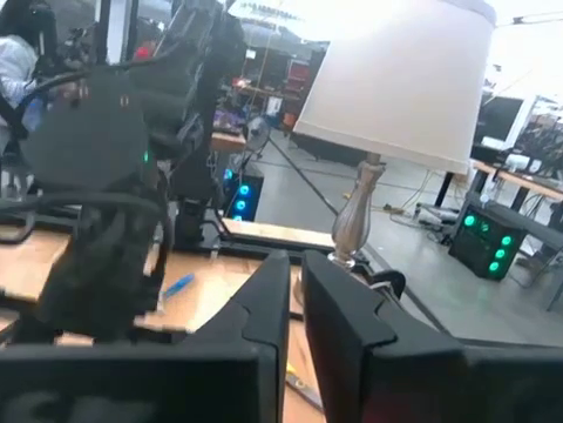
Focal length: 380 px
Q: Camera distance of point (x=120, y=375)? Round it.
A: roughly 3 cm
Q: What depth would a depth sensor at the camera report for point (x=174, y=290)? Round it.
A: roughly 58 cm
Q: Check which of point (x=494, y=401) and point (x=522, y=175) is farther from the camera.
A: point (x=522, y=175)
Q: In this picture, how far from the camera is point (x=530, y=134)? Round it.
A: roughly 399 cm
